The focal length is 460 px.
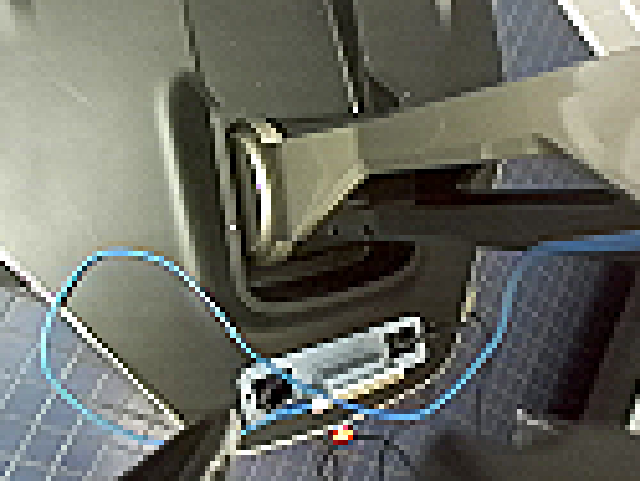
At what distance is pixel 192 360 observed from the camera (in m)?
0.395

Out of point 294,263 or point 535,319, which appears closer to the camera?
point 294,263

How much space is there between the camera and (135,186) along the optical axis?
15.06 inches

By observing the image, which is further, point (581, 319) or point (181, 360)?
point (581, 319)

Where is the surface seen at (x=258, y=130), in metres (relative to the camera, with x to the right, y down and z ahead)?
(-0.050, -0.089, 0.370)

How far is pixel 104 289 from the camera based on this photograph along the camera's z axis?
363 mm

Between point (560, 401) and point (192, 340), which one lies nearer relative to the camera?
point (192, 340)

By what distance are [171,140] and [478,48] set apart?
16.71 inches

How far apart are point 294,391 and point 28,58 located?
36.6 centimetres

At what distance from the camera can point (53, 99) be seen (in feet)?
1.180

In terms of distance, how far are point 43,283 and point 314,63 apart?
356mm

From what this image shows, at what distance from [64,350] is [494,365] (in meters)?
0.915

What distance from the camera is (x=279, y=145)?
348mm

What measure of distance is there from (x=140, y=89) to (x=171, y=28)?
6.7 cm

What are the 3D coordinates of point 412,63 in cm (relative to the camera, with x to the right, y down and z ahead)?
(10.7, -20.7, 54.8)

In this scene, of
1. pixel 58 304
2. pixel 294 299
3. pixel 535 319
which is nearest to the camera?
pixel 58 304

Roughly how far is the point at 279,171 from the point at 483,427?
0.981 metres

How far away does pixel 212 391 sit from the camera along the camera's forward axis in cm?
40.1

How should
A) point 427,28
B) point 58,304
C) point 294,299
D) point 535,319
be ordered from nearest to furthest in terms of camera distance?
1. point 58,304
2. point 294,299
3. point 427,28
4. point 535,319

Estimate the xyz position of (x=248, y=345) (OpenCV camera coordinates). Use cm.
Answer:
(-6.6, 9.7, 41.8)

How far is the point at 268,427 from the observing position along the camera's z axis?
16.61 inches

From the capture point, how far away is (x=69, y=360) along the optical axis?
0.633 meters

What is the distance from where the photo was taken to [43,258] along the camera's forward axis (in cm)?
34.4
